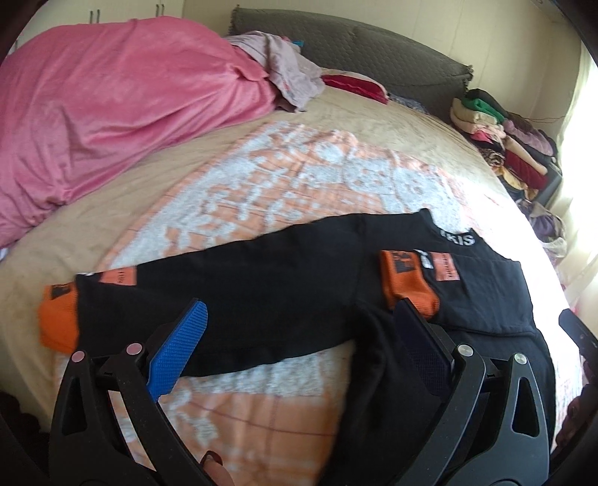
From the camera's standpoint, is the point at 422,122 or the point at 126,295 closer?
the point at 126,295

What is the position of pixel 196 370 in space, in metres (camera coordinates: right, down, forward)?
(-0.078, 0.102, 0.144)

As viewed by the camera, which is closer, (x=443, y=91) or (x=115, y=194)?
(x=115, y=194)

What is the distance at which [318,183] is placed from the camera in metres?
0.371

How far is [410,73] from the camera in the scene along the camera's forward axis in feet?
4.406

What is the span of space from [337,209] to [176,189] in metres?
0.236

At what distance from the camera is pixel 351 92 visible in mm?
1174

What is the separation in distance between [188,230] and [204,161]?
0.173 meters

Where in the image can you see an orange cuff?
[60, 318]

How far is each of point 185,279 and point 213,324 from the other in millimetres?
58

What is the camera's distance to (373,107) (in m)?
0.995

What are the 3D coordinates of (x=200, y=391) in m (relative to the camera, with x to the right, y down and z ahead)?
(-0.074, 0.116, 0.136)

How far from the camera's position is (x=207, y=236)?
25.1 centimetres

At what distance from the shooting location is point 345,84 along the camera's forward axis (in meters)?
1.187

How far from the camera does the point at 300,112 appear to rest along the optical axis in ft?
2.181

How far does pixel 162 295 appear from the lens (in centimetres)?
18.4

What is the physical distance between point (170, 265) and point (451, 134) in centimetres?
151.0

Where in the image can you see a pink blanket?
(105, 116)

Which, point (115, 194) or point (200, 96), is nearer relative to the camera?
point (115, 194)
